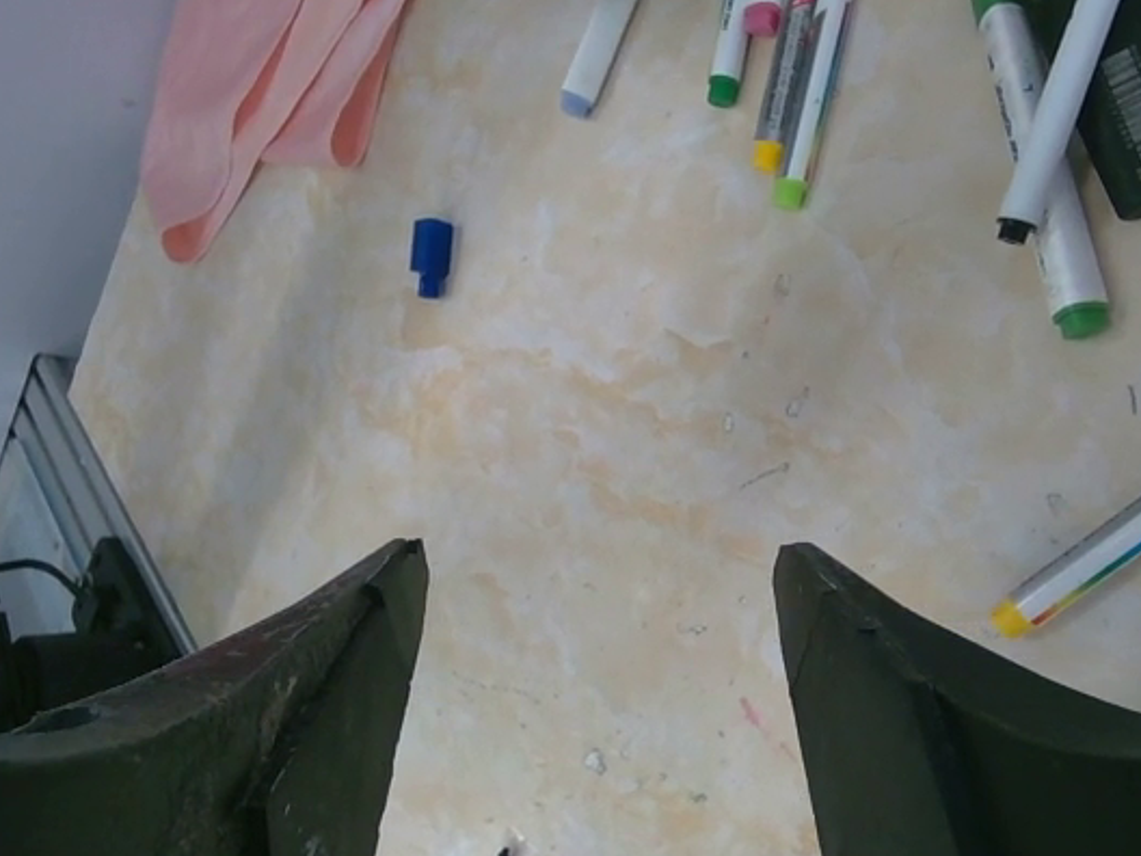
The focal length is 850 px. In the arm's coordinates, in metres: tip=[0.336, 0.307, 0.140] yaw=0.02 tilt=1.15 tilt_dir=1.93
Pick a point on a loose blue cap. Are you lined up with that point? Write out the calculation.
Loose blue cap: pixel (433, 258)
Spot straight below the gripper: (862, 566)
Error right in the picture ≈ -0.178 m
Error up in the picture ≈ 0.132 m
Picture right, in the arm's axes = (cos(yaw), sin(yaw)) = (cos(0.02), sin(0.02)) = (1.000, 0.020)
Picture up, in the arm's axes = (-sin(yaw), cos(yaw)) = (-0.020, 1.000)
Move = error right · picture right + error up · picture up = -0.178 · (1.000, 0.020) + 0.132 · (-0.020, 1.000) = (-0.181, 0.128) m
Target = tip + move = (0.336, 0.307) + (-0.181, 0.128) = (0.155, 0.435) m
Length of the move = √((-0.181)² + 0.128²) = 0.222 m
Lined up (within 0.02 m)? 0.222 ≥ 0.02, so no
